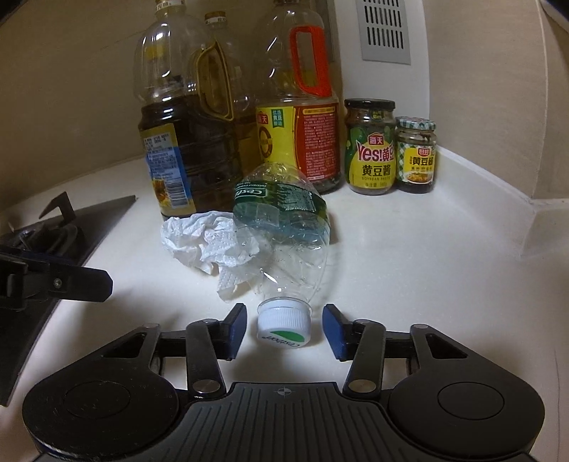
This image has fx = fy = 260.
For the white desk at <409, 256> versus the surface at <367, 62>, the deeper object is the surface at <367, 62>.
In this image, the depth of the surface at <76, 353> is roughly 0.159 m.
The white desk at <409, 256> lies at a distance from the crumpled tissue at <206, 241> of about 0.177 m.
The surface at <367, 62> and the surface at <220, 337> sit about 0.387 m from each other.
